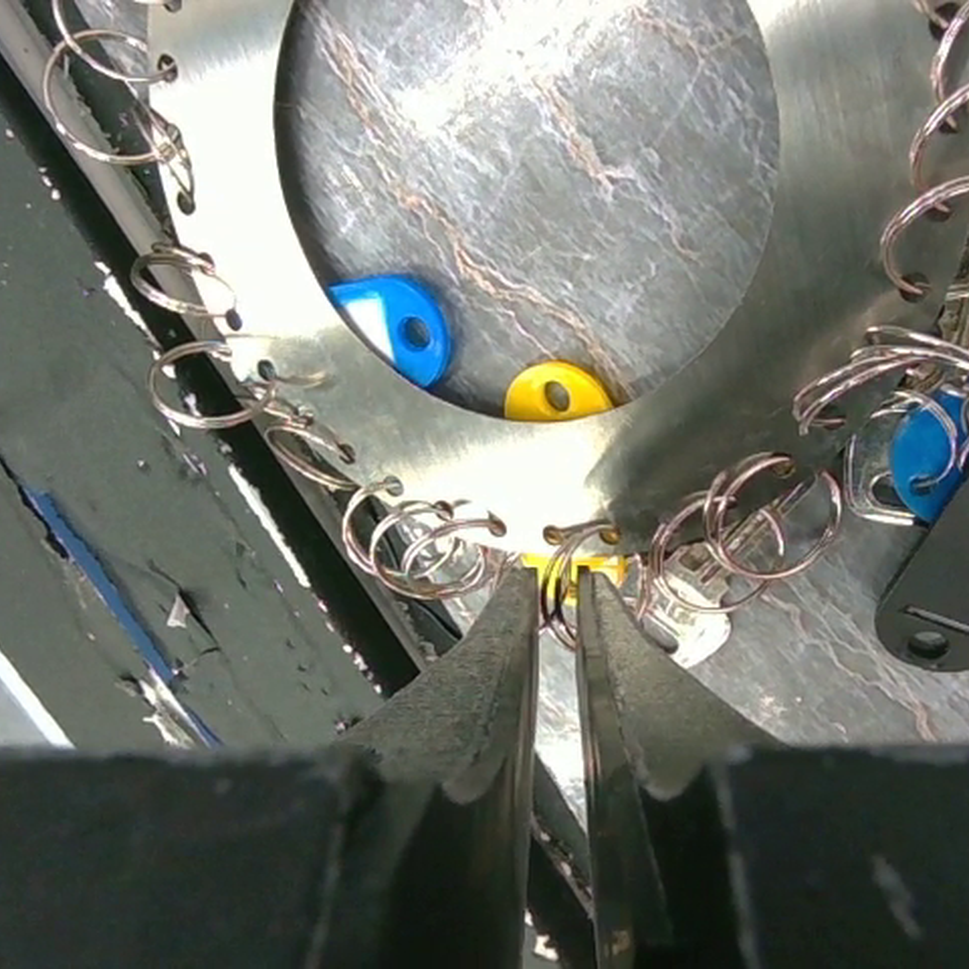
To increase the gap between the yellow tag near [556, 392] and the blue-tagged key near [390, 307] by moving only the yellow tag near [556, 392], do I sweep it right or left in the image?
right
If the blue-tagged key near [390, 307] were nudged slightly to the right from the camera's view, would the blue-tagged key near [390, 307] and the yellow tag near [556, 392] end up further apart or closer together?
closer together
